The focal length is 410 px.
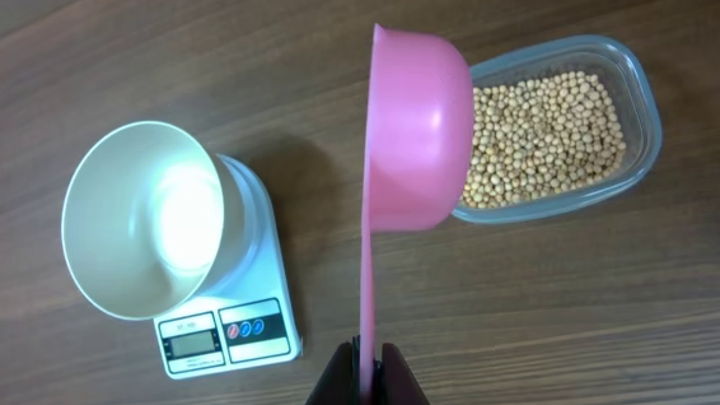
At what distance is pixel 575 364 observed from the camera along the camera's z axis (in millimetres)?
332

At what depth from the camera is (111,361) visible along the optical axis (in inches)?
18.27

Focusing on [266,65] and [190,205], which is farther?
[266,65]

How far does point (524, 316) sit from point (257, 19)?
0.407 meters

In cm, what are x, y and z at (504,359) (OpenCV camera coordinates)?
(12.4, 13.5, 34.8)

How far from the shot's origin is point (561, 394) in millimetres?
333

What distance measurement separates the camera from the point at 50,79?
54.1cm

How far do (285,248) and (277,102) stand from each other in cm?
15.4

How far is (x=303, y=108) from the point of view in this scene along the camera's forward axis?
1.412ft

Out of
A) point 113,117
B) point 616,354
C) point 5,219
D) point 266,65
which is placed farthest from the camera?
point 5,219

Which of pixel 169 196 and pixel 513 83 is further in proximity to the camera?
pixel 169 196

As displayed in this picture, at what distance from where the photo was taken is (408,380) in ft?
0.240

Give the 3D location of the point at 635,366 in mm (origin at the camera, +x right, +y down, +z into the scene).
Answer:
(221, 131, 320)

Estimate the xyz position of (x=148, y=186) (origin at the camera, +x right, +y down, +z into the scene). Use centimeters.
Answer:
(-21.0, -1.6, 41.2)

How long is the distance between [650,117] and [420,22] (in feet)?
0.738

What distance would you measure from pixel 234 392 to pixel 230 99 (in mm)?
309

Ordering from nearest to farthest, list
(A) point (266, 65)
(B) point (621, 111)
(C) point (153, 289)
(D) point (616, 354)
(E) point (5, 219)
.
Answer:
(B) point (621, 111), (D) point (616, 354), (C) point (153, 289), (A) point (266, 65), (E) point (5, 219)

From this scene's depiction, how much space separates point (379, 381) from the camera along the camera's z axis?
7.4 centimetres

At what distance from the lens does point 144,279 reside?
0.398 metres

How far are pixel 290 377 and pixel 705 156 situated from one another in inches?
16.18

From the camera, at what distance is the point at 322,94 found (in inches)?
16.77

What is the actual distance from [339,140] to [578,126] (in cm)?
21.4
